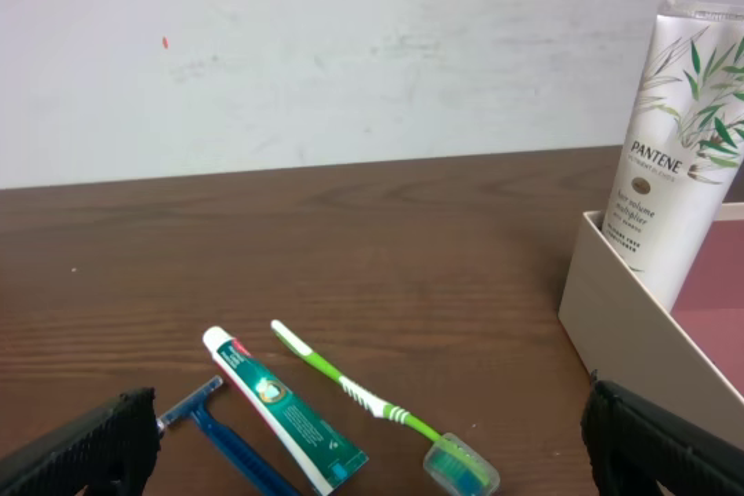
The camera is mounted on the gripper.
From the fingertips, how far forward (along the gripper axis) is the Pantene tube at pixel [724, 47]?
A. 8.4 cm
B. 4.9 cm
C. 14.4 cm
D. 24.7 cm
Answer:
C
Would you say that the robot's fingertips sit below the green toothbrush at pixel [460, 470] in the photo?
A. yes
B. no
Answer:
B
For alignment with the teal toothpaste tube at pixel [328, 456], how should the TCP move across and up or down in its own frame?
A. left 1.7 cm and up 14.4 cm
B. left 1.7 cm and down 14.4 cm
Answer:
B
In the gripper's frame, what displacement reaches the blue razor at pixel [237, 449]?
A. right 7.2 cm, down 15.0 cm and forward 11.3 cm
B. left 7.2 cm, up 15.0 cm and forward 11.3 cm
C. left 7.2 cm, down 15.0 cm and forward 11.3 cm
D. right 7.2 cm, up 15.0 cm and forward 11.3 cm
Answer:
C
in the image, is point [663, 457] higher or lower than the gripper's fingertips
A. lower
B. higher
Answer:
A
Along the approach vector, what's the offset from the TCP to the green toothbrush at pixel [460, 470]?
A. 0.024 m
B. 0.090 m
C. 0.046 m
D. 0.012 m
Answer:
B
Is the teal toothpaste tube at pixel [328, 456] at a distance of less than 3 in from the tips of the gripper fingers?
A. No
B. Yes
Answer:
A
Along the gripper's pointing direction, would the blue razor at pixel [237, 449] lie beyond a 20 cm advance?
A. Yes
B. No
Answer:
B
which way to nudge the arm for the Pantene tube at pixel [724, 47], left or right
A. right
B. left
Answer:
A
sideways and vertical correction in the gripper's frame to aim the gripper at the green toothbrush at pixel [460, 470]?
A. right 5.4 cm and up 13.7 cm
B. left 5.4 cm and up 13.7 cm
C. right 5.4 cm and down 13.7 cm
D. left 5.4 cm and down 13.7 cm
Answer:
C
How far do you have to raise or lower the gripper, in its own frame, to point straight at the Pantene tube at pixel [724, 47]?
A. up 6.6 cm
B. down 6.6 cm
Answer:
A
